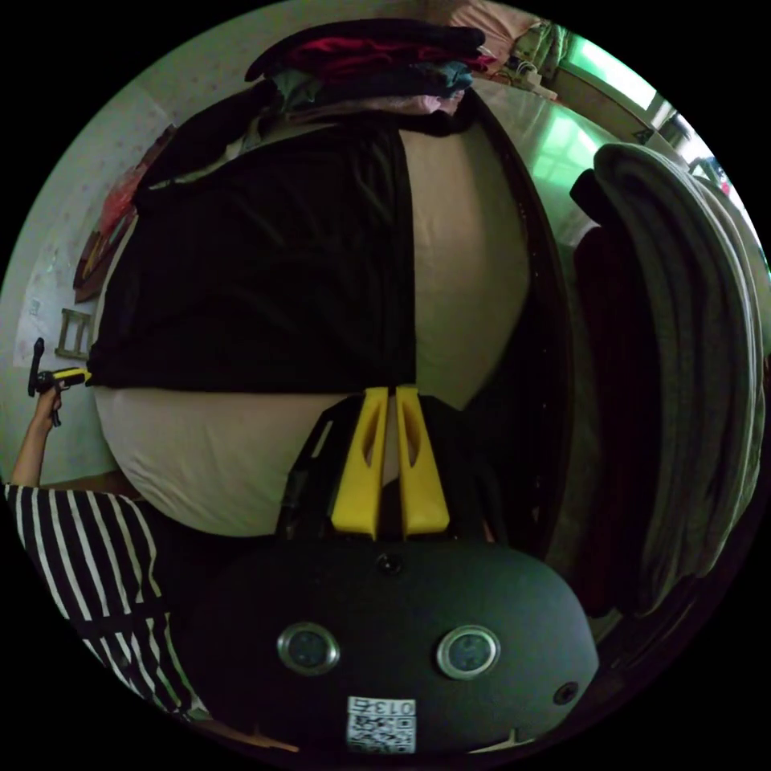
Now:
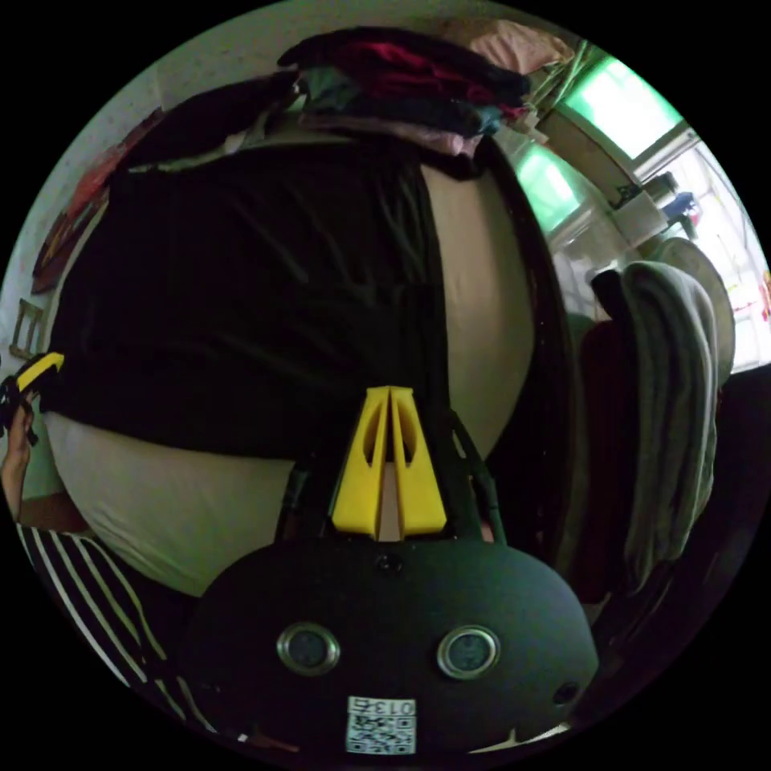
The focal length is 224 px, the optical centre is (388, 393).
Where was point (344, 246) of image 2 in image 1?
[318, 214]
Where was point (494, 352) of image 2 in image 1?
[473, 289]
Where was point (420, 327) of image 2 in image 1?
[384, 269]
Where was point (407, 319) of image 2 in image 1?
[371, 263]
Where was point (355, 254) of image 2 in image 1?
[327, 217]
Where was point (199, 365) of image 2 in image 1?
[207, 327]
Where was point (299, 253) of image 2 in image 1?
[281, 227]
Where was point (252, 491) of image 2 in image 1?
[242, 428]
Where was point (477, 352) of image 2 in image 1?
[451, 289]
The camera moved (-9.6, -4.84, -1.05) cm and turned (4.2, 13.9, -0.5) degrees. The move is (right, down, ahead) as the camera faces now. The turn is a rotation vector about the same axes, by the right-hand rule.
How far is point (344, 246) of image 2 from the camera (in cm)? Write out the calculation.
In image 1: (318, 214)
Lens distortion: too large to triangulate
Depth by eye ≈ 23.7 cm
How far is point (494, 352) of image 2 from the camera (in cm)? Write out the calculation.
In image 1: (473, 289)
Lens distortion: too large to triangulate
Depth by eye ≈ 26.5 cm
